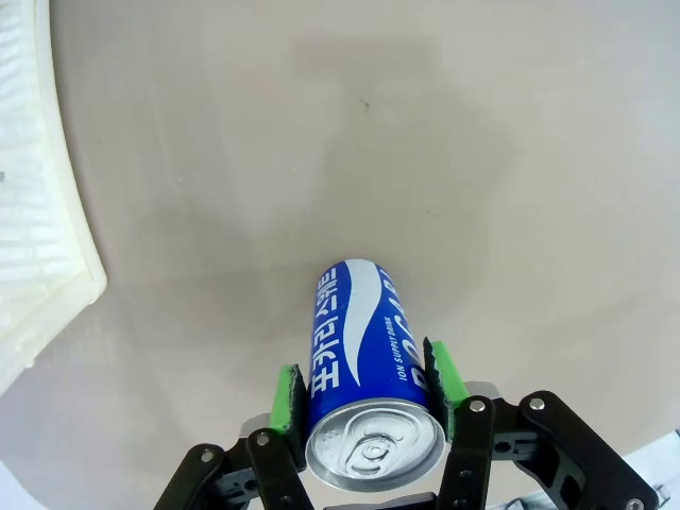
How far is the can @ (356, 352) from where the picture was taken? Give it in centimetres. 13.3
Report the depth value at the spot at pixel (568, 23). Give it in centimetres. 18.0
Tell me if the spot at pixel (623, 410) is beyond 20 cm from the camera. yes
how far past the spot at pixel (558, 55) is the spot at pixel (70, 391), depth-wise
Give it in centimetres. 9.0
